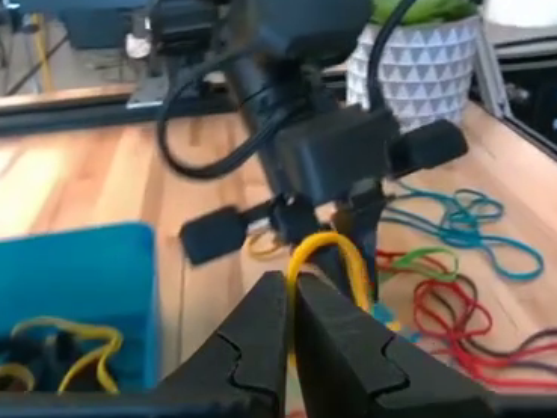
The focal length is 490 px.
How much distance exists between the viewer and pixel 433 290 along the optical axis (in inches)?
13.42

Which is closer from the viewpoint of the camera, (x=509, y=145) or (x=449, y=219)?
(x=449, y=219)

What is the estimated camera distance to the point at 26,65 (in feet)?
11.939

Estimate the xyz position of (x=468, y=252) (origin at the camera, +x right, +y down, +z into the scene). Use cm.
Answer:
(14.2, 3.3, 37.6)

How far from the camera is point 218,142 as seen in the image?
57.3 centimetres

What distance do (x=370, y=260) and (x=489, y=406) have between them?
0.912 ft

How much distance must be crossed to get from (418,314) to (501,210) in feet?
0.495

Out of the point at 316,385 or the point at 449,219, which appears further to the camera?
the point at 449,219

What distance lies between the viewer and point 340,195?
0.811 ft

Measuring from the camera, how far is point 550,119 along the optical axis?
711 mm

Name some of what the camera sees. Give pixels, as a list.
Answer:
- yellow band [326,239]

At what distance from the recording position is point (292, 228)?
0.956 feet

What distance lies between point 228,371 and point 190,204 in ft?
1.318

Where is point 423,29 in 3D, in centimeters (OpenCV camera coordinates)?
(13.6, -17.0, 47.0)

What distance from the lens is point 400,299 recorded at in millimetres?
335

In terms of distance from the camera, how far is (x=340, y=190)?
24.6 cm

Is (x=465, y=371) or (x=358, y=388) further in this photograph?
(x=465, y=371)

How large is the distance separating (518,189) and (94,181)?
0.412 m
